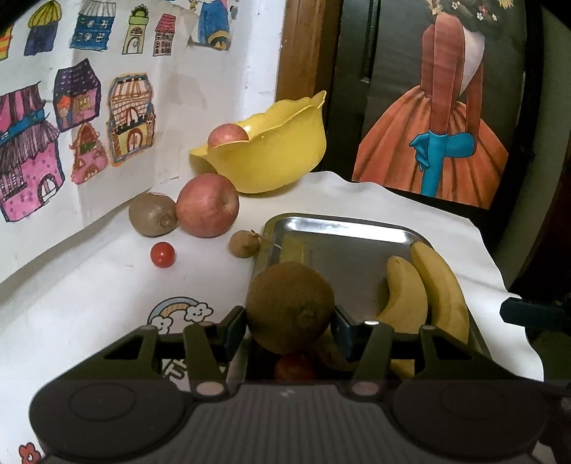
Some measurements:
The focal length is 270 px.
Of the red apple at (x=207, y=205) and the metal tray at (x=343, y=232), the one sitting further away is the metal tray.
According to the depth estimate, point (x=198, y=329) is 10.0 centimeters from the camera.
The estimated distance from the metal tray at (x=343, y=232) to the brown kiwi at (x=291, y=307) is 20.9 centimeters.
